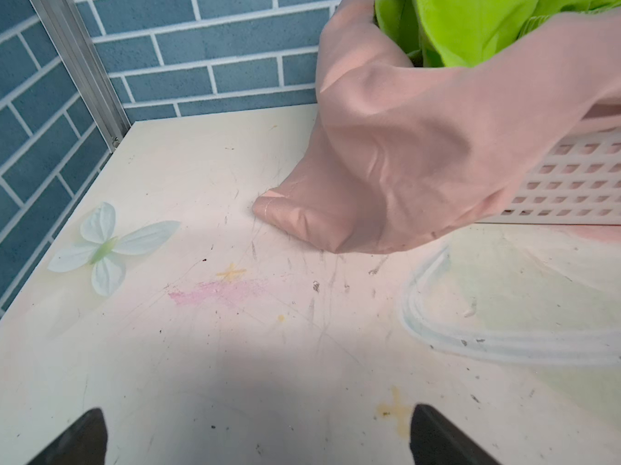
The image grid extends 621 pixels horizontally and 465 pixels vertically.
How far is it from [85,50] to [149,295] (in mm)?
330

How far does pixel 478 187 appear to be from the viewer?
0.456 feet

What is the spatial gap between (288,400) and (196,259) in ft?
0.420

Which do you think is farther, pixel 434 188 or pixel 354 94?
pixel 354 94

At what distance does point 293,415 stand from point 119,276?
0.174 metres

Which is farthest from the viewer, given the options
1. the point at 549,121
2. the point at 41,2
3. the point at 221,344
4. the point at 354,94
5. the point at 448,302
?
the point at 41,2

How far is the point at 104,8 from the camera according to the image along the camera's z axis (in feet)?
1.094

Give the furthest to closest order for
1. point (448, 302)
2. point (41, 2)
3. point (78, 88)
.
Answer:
point (78, 88), point (41, 2), point (448, 302)

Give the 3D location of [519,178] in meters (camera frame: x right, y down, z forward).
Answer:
(0.079, -0.019, 0.137)

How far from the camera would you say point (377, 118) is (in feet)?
0.528

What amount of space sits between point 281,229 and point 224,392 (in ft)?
0.416

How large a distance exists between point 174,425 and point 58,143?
0.353m

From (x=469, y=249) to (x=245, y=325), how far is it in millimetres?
167

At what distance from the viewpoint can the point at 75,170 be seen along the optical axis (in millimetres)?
361

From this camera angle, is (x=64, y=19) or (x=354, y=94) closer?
(x=354, y=94)

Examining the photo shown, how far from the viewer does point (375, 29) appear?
204 mm

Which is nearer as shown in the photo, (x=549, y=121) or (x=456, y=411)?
(x=549, y=121)

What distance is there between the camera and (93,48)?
0.357 meters

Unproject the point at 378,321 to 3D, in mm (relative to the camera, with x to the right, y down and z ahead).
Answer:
(41, 54, 208)

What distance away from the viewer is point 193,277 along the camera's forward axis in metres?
0.233

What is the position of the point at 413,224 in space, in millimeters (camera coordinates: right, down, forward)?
(49, -3, 164)

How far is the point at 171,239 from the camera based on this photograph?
261 millimetres

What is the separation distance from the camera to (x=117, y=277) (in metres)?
0.235
